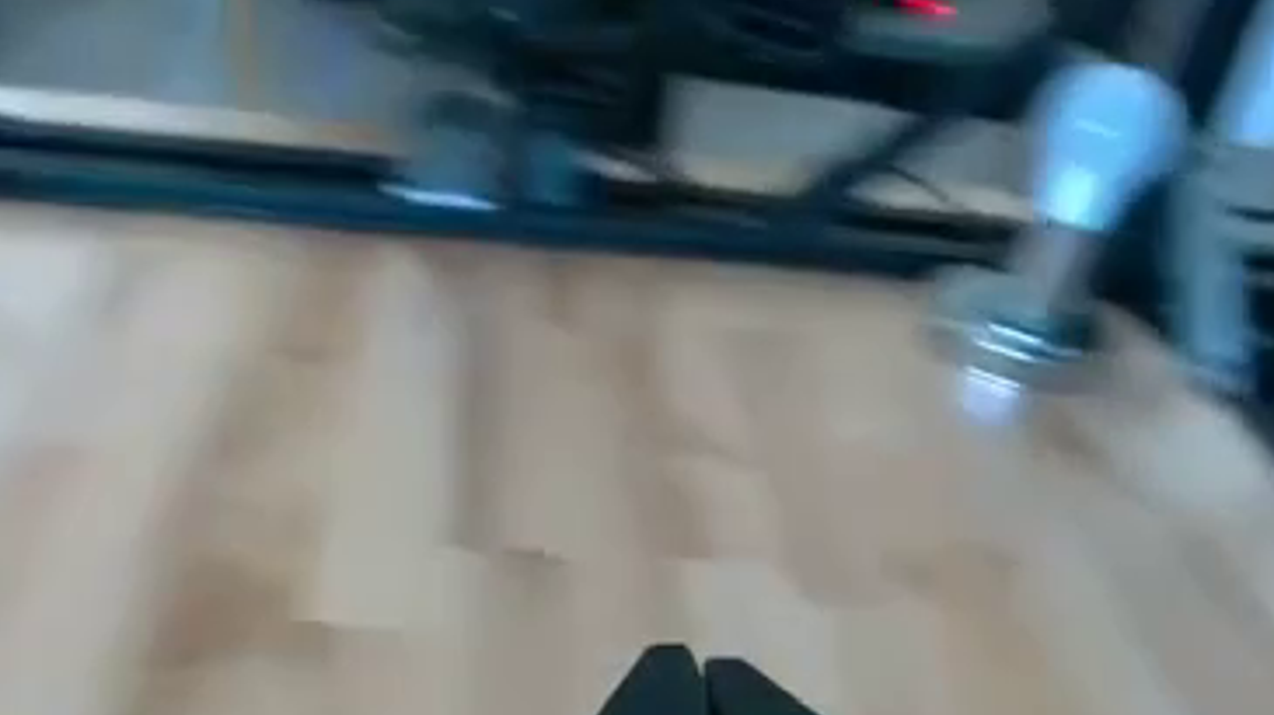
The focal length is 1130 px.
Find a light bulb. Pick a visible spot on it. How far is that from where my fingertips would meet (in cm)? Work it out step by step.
Where the fingertips would meet: at (715, 703), depth ≈ 11.0 cm
Light bulb: at (1108, 109), depth ≈ 52.9 cm
Forward = object depth - fingertip depth = 52.9 - 11.0 = 41.9 cm
Right of the fingertips ≈ 22.4 cm
Down from the fingertips ≈ -20.6 cm
Straight-line distance = √(forward² + right² + down²) = √(41.9² + 22.4² + (-20.6)²) = 51.8 cm
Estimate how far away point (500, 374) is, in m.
0.524
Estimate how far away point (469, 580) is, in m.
0.404
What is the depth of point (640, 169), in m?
0.676
